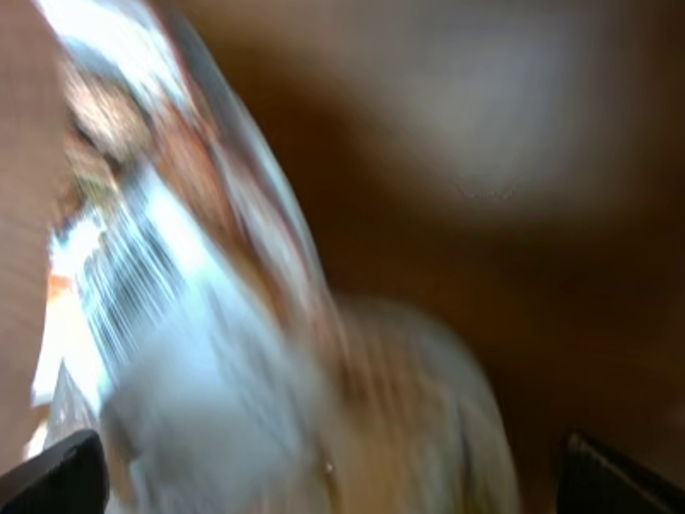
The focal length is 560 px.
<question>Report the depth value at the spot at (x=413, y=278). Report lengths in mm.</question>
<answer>96</answer>
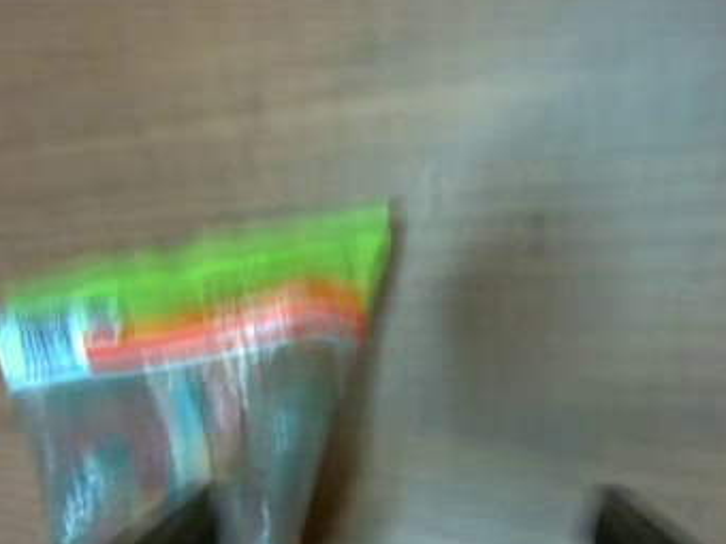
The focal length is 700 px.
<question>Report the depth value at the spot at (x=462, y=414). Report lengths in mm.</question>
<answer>219</answer>
